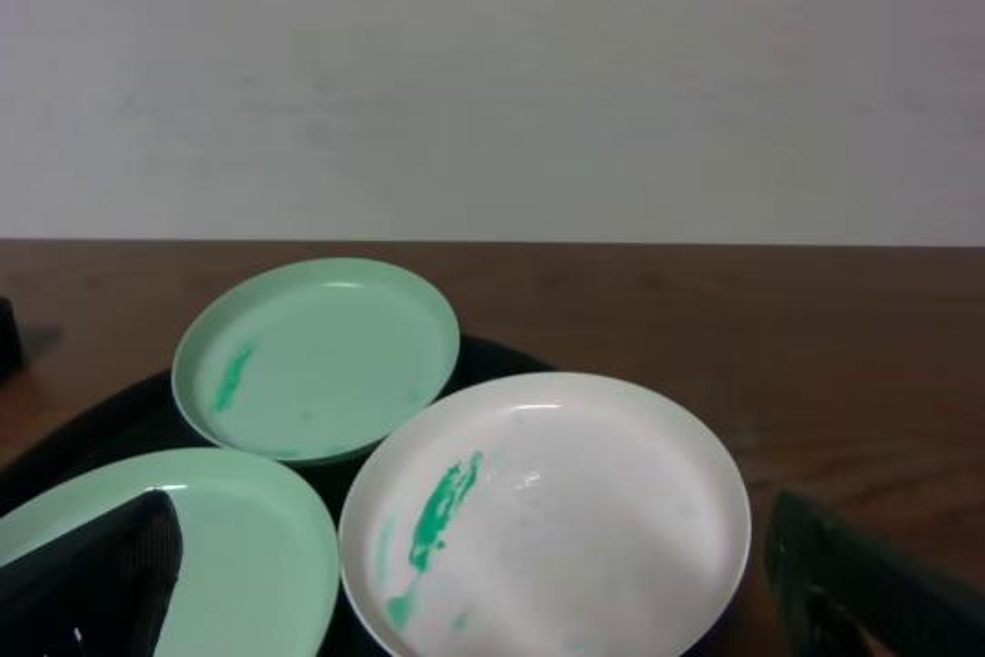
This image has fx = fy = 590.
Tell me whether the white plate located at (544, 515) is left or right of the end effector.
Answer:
right
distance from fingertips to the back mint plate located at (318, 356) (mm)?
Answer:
about 325 millimetres
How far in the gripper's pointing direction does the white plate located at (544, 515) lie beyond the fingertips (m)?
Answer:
about 0.154 metres
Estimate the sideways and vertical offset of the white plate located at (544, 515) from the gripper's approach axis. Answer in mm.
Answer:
right 40 millimetres / down 134 millimetres
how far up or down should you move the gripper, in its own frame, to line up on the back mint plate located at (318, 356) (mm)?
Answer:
down 116 millimetres
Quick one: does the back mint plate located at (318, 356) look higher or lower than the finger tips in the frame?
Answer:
higher
